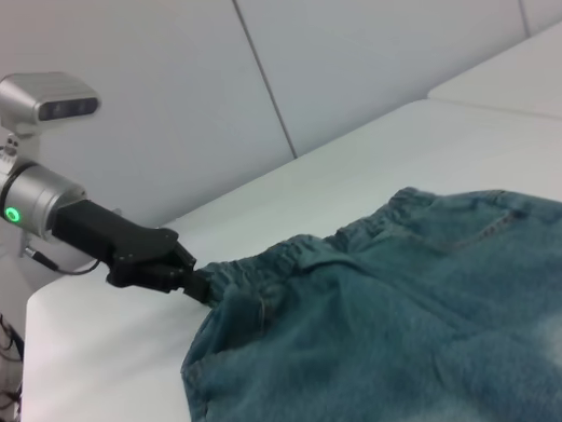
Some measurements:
How far into the scene is the spot at column 355, row 48, counting from the camera?
=> 919 millimetres.
For the spot at column 460, row 165 and the spot at column 268, row 400, how much farther from the camera is the first?
=> 238 millimetres.
Taking depth into account, what's the distance between the spot at column 508, row 312 and the spot at column 460, row 165?
=> 278 millimetres.
How far back from the lens is the spot at column 100, row 318?
=> 706 millimetres.
Is the spot at column 508, row 312 in front of the spot at column 222, row 58, as seen from the camera?
=> Yes.
Work out how far the spot at column 480, row 25 is from the camera's viewpoint.
=> 968 millimetres.
